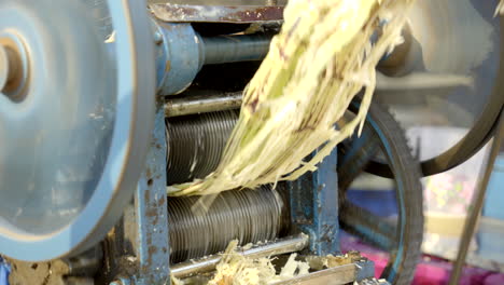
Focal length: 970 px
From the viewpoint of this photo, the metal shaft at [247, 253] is 108.9 cm away.
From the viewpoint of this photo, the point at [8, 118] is 96.2 cm away.
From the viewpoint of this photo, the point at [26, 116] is 94.1 cm away.
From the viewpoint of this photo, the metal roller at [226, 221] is 110.0 cm away.
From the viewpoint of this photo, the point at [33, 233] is 95.2 cm away.
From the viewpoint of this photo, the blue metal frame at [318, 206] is 113.7 cm away.
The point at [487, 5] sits 121.2 cm from the camera.
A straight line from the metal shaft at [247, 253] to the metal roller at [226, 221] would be 4.3 cm long.
